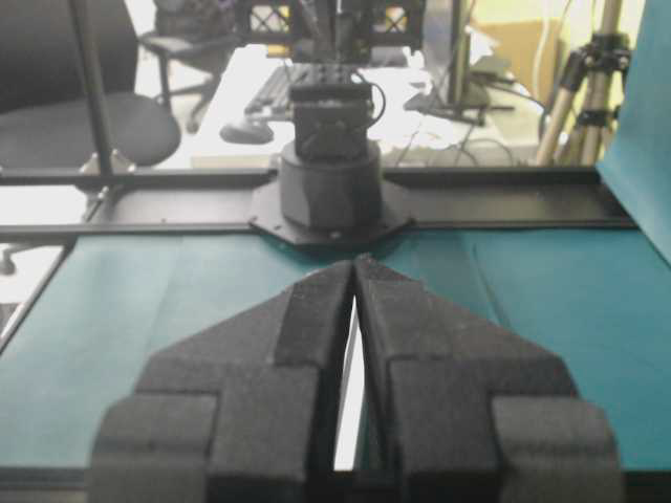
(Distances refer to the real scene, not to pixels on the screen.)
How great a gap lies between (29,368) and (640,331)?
56.5cm

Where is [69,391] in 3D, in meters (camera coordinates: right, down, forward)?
(-0.221, 0.110, 0.576)

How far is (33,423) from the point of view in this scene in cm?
54.2

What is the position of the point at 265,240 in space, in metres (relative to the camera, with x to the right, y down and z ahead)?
(-0.078, -0.025, 0.810)

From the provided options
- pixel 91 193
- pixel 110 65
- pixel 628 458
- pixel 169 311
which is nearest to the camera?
pixel 628 458

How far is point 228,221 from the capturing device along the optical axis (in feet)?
2.800

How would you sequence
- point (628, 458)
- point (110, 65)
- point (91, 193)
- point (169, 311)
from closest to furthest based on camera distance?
point (628, 458) → point (169, 311) → point (91, 193) → point (110, 65)

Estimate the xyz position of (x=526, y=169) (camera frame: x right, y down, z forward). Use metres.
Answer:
(0.276, -0.130, 0.964)

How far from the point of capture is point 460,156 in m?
1.899

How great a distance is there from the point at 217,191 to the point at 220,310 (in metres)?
0.297

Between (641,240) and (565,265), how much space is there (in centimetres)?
12.4

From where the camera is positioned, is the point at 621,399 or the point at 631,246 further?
the point at 631,246

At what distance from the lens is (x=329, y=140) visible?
0.777m

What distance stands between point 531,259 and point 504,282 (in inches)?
2.54

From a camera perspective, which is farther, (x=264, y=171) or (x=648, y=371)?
(x=264, y=171)

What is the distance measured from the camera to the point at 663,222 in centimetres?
77.9

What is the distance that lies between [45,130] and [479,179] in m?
1.061

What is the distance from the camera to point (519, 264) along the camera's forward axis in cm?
76.4

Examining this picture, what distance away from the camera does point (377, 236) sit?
797 mm

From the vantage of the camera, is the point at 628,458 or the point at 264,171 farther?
the point at 264,171

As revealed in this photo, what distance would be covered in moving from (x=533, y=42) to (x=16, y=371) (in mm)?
2181

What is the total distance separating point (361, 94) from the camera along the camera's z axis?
754 mm

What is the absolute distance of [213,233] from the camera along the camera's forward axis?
2.709 ft
